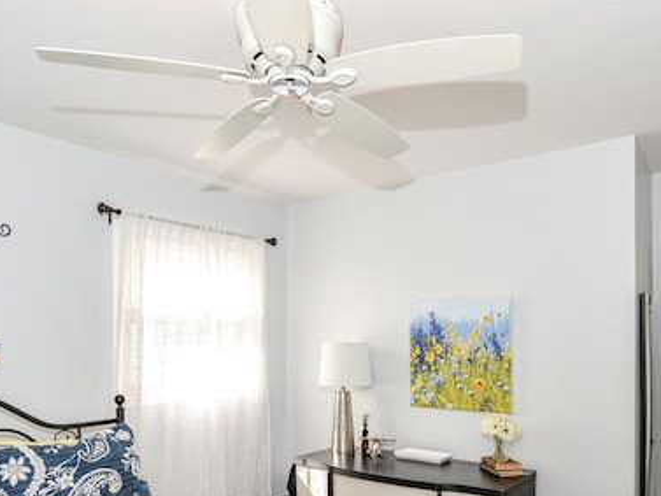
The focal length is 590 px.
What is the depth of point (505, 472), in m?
3.172
